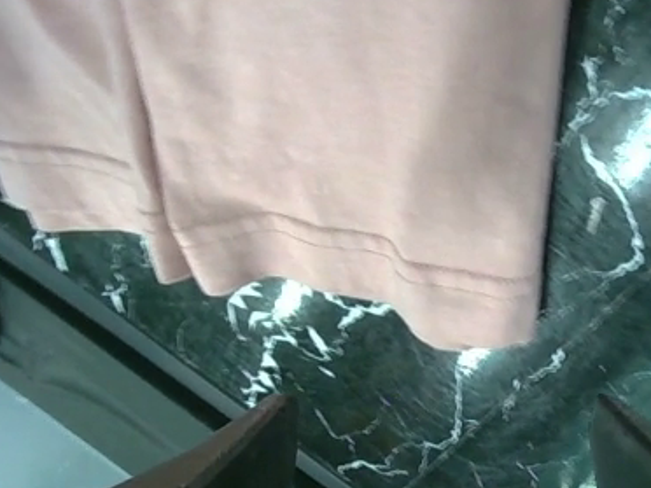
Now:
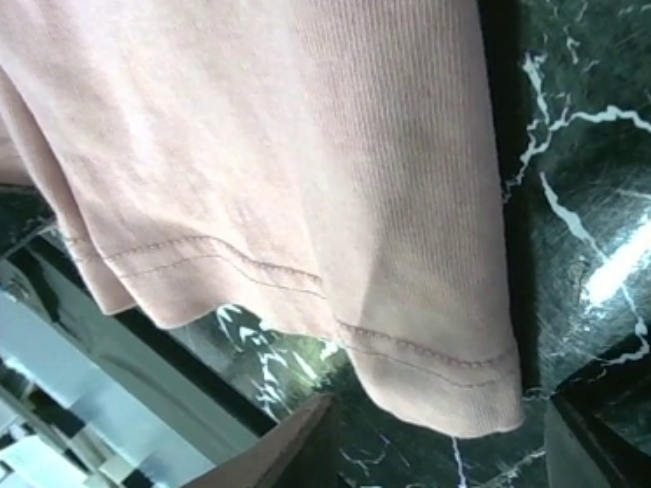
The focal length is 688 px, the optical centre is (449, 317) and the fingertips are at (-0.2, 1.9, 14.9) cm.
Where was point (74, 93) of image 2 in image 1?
[197, 88]
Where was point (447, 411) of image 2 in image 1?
[485, 326]
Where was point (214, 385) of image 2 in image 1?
[183, 392]
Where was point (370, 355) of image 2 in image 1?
[428, 288]
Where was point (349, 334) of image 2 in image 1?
[413, 271]
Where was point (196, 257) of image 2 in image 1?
[255, 232]
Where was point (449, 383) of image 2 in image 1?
[493, 300]
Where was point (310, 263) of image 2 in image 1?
[376, 223]
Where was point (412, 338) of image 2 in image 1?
[468, 267]
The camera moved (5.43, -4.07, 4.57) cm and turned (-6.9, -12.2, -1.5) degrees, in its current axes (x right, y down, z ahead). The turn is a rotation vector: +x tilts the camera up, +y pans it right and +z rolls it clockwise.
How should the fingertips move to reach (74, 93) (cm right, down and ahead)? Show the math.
Same point in image 1: (197, 88)
Lens distortion: small
With the camera's turn undone = (197, 88) rotated by (6.9, 12.2, 1.5) degrees = (352, 2)
Disparity in x = 352 - 74 = 278 px
Pixels from centre = 352 - 449 = -97 px
Depth = (focal length · move right - pixels from centre · move ahead) / disparity = (688 · 5.43 - (-97) · 4.57) / 278 = (3735.84 - (-443.29)) / 278 = 4179.13 / 278 = 15.0 cm
Right of the camera = (x - centre x) · depth / focal length = (74 - 449) · 15.0 / 688 = -8.2 cm
Down from the camera = (y - centre y) · depth / focal length = (93 - 317) · 15.0 / 688 = -4.9 cm
Offset = (right, down, depth) - fingertips = (-8.2, -4.9, 15.0) - (-0.2, 1.9, 14.9) = (-8.0, -6.8, 0.1) cm
Would closing now pinch that exact spot? no
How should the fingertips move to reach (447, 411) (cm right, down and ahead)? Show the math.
Same point in image 1: (485, 326)
Lens distortion: small
With the camera's turn undone = (485, 326) rotated by (6.9, 12.2, 1.5) degrees = (638, 244)
Disparity in x = 638 - 447 = 191 px
Pixels from centre = 638 - 449 = 189 px
Depth = (focal length · move right - pixels from centre · move ahead) / disparity = (688 · 5.43 - 189 · 4.57) / 191 = (3735.84 - 863.73) / 191 = 2872.11 / 191 = 15.0 cm
Right of the camera = (x - centre x) · depth / focal length = (447 - 449) · 15.0 / 688 = 0.0 cm
Down from the camera = (y - centre y) · depth / focal length = (411 - 317) · 15.0 / 688 = 2.0 cm
Offset = (right, down, depth) - fingertips = (0.0, 2.0, 15.0) - (-0.2, 1.9, 14.9) = (0.2, 0.1, 0.1) cm
Would closing now pinch that exact spot? yes
